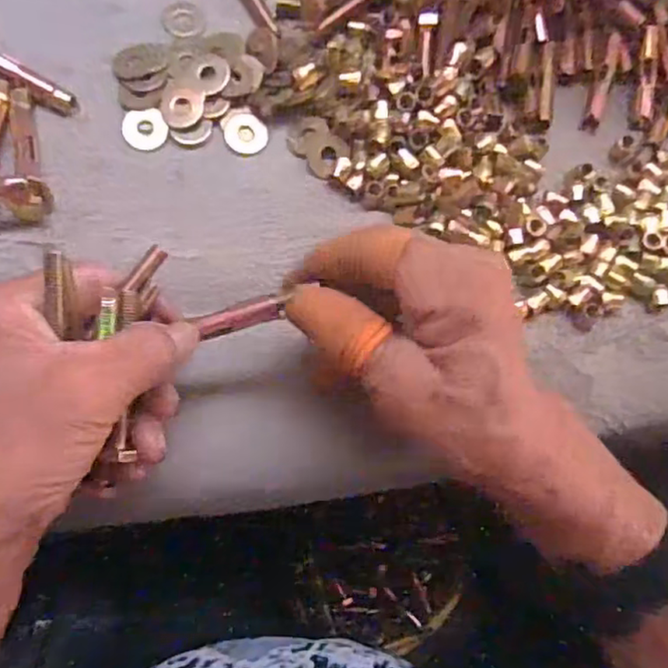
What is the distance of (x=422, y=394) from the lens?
224 millimetres

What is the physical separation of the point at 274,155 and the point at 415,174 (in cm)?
6.9

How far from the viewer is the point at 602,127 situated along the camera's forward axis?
357 millimetres

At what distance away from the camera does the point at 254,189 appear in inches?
12.49

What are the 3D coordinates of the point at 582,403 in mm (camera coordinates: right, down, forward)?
(114, 35, 299)

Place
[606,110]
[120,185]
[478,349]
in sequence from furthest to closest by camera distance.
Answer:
[606,110], [120,185], [478,349]

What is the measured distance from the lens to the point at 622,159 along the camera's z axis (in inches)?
13.74

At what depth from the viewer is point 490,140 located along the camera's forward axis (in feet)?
1.08

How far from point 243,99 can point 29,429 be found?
205 millimetres

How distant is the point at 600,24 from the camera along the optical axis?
0.37 m

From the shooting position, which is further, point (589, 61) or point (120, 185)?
point (589, 61)

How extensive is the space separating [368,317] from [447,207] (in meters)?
0.11

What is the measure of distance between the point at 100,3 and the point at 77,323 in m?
0.20

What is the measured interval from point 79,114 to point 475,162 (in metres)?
0.19

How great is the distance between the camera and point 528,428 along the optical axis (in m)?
0.23

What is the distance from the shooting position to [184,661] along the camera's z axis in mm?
308

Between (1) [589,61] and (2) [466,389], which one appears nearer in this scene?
(2) [466,389]

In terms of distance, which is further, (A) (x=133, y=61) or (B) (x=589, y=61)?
(B) (x=589, y=61)

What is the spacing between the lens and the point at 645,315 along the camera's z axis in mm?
323

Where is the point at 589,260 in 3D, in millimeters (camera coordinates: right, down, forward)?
(121, -31, 323)

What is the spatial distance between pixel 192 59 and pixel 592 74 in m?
0.20

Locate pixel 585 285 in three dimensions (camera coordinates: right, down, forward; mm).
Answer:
(118, -19, 318)

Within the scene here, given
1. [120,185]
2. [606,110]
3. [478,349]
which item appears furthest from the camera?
[606,110]
